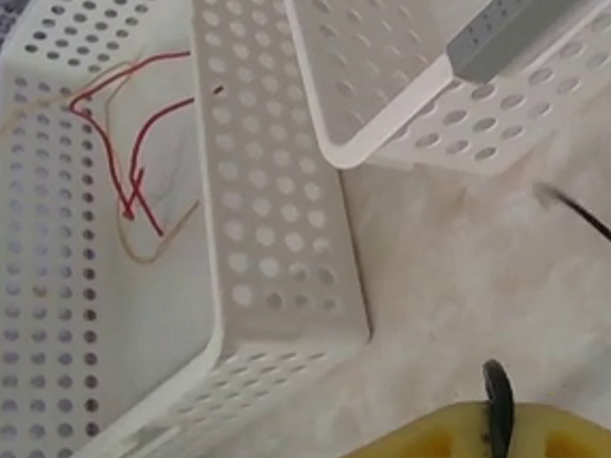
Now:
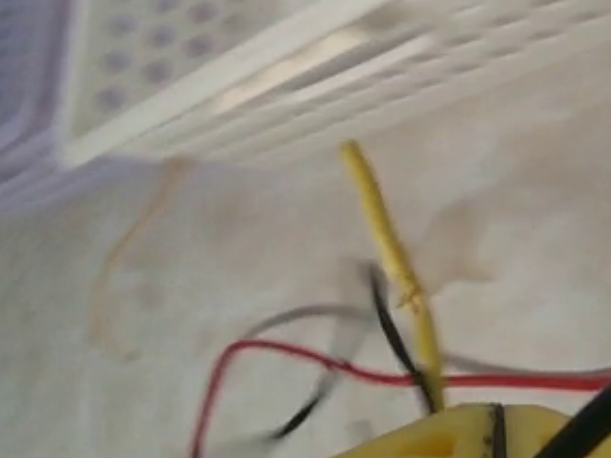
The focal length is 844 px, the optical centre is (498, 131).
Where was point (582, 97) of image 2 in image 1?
[282, 430]
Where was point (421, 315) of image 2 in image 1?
out of view
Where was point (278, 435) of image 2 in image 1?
out of view
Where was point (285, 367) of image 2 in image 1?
out of view
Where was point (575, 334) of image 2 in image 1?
out of view
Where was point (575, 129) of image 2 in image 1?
[281, 450]
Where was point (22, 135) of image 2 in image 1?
out of view
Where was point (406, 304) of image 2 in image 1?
out of view
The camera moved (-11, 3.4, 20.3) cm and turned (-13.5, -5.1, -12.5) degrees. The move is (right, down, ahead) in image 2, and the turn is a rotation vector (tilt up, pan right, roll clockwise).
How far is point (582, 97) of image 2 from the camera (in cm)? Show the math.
Same point in image 1: (282, 430)
Lens distortion: small
With the camera's turn undone = (282, 430) rotated by (13.5, 5.1, 12.5) degrees = (334, 176)
Disparity in x = 334 - 582 = -248 px
Pixels from centre = 334 - 498 = -164 px
Depth = (focal length · move right - pixels from centre · move ahead) / disparity = (844 · (-11) - (-164) · 20.3) / (-248) = (-9284 - (-3329.2)) / (-248) = -5954.8 / (-248) = 24.0 cm
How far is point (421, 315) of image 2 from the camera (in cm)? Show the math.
Same point in image 1: out of view, so can't triangulate
Depth by eye ≈ 26.2 cm
